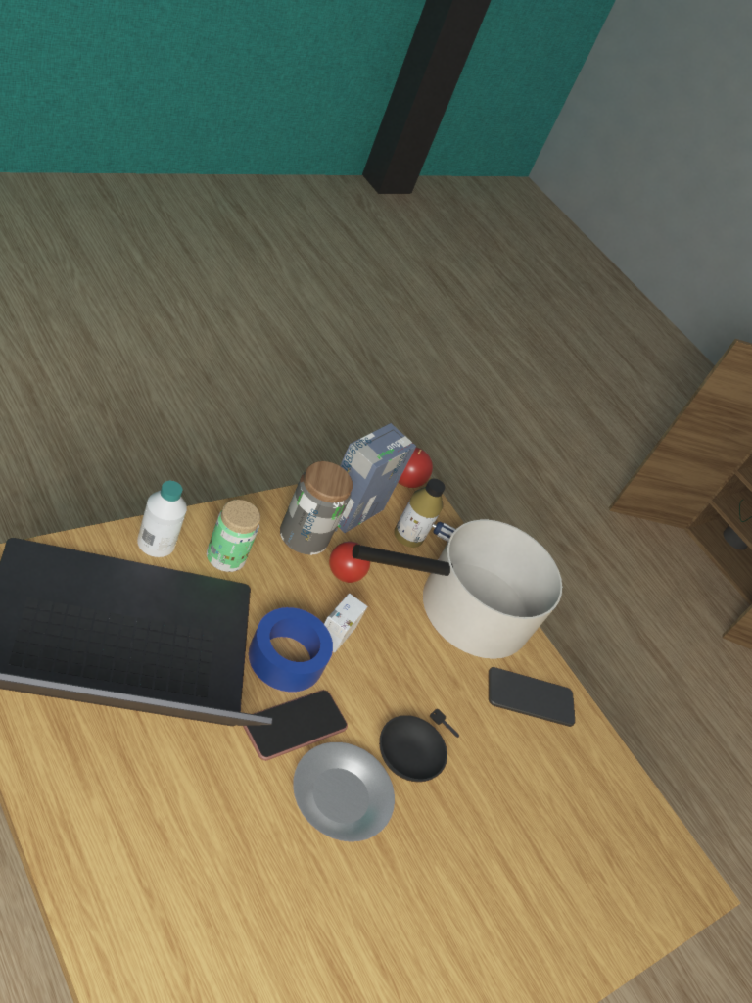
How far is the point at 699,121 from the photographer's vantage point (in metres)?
4.017

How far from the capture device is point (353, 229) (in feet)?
12.828

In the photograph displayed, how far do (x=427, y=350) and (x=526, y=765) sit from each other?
223.6 centimetres

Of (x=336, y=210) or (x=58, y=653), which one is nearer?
(x=58, y=653)

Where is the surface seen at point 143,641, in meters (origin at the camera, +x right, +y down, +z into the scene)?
(-0.325, 0.195, 1.395)

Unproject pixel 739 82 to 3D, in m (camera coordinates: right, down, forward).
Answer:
(1.404, -1.616, 3.849)

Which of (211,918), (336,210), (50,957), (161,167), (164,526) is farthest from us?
(336,210)

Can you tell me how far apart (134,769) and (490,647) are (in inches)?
23.17

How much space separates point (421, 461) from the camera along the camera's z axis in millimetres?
1773

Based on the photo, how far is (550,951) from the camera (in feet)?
4.272

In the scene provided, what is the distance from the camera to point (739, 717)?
282.1 cm

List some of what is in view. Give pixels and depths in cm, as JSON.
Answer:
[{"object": "jar", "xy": [233, 535], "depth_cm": 147.9}, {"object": "bottle", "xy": [420, 514], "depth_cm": 166.1}]

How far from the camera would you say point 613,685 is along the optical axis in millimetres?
2739

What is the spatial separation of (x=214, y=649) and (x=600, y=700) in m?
1.545

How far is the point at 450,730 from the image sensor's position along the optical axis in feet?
4.865

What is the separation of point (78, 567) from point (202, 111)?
2.634 metres

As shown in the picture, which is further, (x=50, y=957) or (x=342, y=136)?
(x=342, y=136)

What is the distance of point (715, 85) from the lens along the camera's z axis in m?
3.934
